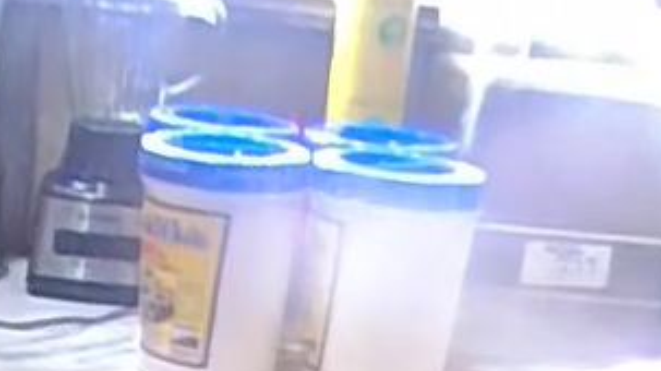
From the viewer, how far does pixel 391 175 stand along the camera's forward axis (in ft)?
4.409

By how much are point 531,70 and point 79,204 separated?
570mm

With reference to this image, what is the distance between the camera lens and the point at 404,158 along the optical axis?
1378 mm

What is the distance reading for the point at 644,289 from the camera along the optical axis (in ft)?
5.488

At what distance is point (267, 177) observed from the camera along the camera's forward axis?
126.0 cm

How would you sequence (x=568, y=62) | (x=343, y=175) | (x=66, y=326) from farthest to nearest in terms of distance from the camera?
1. (x=568, y=62)
2. (x=66, y=326)
3. (x=343, y=175)

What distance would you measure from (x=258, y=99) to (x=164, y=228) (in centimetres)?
21.5

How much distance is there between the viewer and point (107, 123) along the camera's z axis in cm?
150.1

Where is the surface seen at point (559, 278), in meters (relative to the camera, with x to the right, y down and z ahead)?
(0.282, 0.115, 1.682)

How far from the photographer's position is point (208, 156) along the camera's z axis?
1.270 metres

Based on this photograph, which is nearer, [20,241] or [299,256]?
[299,256]

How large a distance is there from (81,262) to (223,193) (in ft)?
1.041

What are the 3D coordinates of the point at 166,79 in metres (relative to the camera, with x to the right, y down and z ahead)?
(-0.179, -0.116, 1.462)

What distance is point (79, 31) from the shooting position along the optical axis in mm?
1502

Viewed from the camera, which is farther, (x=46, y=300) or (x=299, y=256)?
(x=46, y=300)

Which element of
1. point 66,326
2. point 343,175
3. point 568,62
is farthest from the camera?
point 568,62

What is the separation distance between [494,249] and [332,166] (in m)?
0.418

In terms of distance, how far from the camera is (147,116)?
4.848 feet

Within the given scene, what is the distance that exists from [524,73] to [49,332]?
65.1cm

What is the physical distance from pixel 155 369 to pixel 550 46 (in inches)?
24.42

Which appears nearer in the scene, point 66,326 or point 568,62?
point 66,326

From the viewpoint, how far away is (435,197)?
1339 millimetres

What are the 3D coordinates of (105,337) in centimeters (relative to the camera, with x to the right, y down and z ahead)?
(-24.3, 16.4, 143.2)
